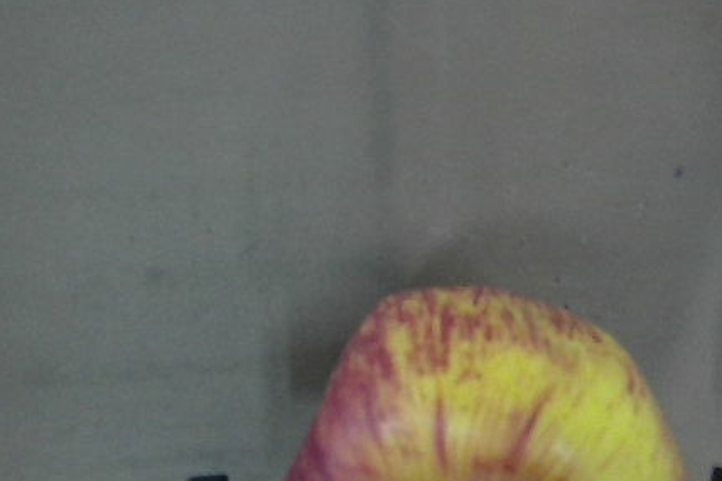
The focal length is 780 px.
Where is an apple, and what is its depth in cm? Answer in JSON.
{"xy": [488, 466], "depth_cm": 10.4}
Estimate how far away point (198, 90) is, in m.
0.162
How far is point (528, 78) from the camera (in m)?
0.161
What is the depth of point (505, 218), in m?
0.163
